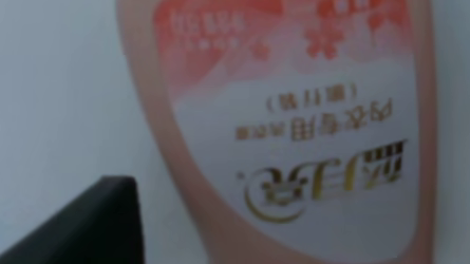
**Question:** Along the hand's own axes, what displacement gets it to the bottle @ column 279, row 38?
a: left by 13 mm; up by 32 mm; forward by 5 mm
b: left by 13 mm; down by 32 mm; forward by 5 mm
**Answer:** a: left by 13 mm; up by 32 mm; forward by 5 mm

